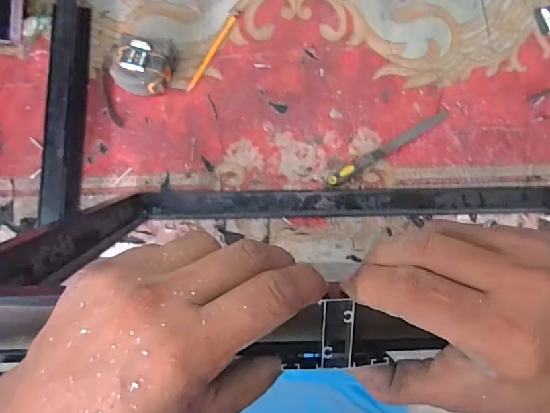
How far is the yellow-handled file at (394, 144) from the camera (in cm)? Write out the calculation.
Edge pixels: (327, 186), (447, 114)
Real size ≈ 21.9 cm
Size in pixels = √((447 − 327)² + (186 − 114)²) = 140 px
Focal length ≈ 420 px
Distance = focal length × real size ÷ size in pixels = 420 × 21.9 ÷ 140 = 65.7 cm
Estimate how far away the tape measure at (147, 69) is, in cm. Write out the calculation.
Edge pixels: (108, 66), (176, 66)
Real size ≈ 9.9 cm
Size in pixels = 176 − 108 = 68 px
Distance = focal length × real size ÷ size in pixels = 420 × 9.9 ÷ 68 = 61.1 cm
